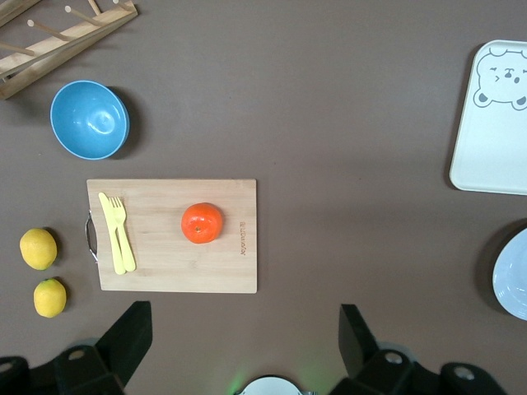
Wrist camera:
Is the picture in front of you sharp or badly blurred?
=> The picture is fairly sharp, with the objects clearly visible.
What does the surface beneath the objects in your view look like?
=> It is a plain, smooth, grey-brown tabletop.
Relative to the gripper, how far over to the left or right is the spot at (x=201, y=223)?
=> 4.2 inches left.
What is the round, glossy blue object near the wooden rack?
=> A blue bowl
